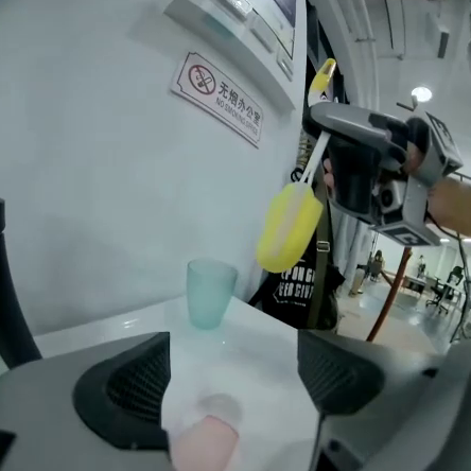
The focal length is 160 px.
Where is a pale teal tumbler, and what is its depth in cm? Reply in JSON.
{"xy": [211, 280], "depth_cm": 20.8}
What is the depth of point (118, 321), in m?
0.19
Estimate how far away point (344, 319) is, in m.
1.52
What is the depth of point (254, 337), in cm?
23.2
